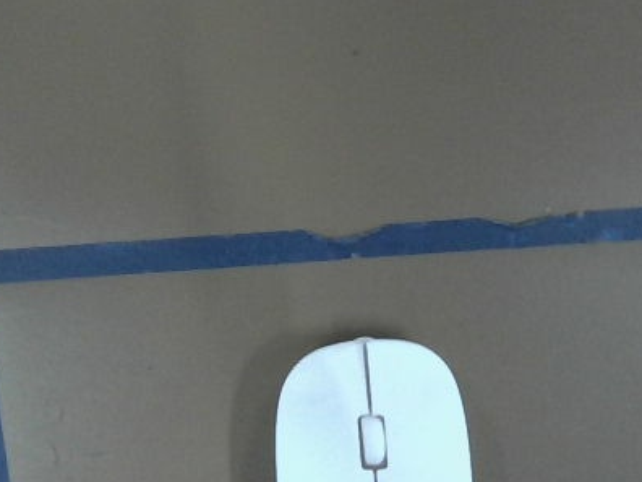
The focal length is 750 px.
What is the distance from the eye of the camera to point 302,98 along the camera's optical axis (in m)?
0.22

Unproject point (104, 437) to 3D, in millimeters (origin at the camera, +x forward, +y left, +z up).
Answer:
(237, 67, -61)

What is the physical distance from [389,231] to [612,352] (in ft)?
0.27

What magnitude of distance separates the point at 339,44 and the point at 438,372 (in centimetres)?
10.0

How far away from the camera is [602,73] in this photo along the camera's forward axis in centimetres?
22.3

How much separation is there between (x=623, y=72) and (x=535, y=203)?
46mm

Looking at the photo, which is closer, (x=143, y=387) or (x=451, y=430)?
(x=451, y=430)

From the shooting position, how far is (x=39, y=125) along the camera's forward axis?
22.6 centimetres

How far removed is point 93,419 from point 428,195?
0.12 meters

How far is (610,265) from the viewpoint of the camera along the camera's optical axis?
0.23m

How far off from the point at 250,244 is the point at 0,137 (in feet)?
0.26

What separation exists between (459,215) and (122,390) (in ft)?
0.38

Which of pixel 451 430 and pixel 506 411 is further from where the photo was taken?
pixel 506 411

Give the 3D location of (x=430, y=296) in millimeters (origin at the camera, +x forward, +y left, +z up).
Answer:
(231, -34, -17)

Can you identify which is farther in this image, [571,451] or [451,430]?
[571,451]

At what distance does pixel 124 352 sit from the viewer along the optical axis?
0.23m

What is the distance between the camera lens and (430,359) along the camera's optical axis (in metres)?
0.22

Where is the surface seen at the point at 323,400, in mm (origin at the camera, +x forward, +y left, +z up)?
(217, -1, -46)

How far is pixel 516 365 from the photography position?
23.3cm

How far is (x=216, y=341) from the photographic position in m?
0.23

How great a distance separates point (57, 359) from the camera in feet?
0.77
